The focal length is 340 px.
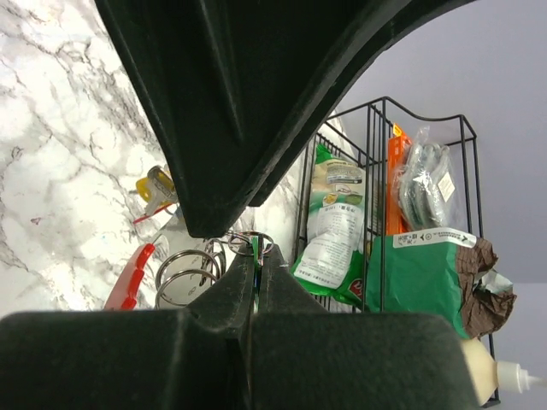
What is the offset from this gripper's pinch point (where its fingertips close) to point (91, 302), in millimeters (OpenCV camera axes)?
(-186, 81, 199)

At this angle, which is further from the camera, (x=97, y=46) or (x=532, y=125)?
(x=532, y=125)

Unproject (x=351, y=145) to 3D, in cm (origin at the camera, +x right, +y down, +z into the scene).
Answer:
(16.8, -13.6, 74.4)

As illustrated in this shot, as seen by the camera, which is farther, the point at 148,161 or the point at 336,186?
the point at 336,186

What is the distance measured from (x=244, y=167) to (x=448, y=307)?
37.2 cm

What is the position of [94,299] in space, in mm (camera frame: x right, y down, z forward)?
(-191, 98, 351)

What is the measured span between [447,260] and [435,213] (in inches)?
4.18

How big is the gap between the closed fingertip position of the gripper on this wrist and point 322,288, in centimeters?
36.7

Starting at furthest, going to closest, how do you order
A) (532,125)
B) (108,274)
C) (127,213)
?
1. (532,125)
2. (127,213)
3. (108,274)

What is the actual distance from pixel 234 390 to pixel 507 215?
27.86 inches

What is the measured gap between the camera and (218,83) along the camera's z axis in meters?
0.09

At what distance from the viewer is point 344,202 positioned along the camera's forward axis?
53.7 cm

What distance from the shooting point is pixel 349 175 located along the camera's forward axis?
0.57 m

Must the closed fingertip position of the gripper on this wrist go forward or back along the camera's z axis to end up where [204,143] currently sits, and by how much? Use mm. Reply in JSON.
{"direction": "back", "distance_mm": 54}

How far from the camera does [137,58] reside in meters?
0.08

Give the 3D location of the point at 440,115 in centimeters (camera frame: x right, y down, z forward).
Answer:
(30.7, -17.0, 62.1)

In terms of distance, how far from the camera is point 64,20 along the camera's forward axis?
374 millimetres

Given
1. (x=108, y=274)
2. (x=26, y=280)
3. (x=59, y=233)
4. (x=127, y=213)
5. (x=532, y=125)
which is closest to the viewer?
(x=26, y=280)

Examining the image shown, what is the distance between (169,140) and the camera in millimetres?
96

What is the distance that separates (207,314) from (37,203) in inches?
13.33

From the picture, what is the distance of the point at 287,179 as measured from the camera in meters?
0.59

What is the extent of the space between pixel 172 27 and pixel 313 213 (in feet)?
1.61

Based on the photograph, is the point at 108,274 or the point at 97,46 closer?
the point at 108,274

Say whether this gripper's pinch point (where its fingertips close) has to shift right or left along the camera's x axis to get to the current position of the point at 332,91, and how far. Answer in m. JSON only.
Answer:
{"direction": "right", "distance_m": 0.026}

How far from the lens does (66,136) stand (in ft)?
1.17

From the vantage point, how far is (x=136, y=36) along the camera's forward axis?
0.08 m
